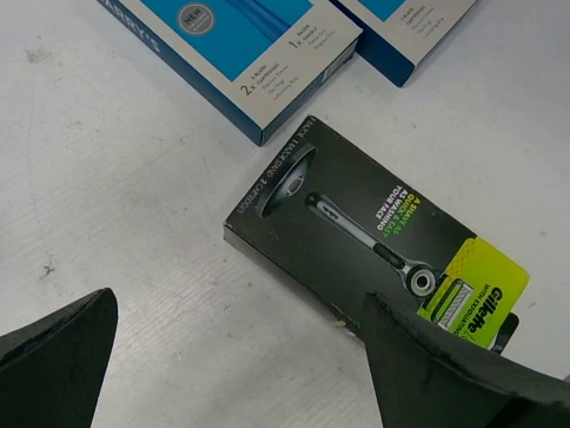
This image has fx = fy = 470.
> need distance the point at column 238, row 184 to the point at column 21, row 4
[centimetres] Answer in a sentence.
My estimate is 23.0 cm.
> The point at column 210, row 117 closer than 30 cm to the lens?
no
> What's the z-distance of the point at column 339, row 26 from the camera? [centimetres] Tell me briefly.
Estimated at 35.8 cm.
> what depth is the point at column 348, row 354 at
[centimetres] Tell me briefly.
Roughly 33.5 cm from the viewpoint.
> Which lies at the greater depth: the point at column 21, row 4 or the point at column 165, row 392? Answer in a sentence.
My answer is the point at column 21, row 4.
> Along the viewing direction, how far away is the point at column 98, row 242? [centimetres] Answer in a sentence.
It's 33.3 cm away.
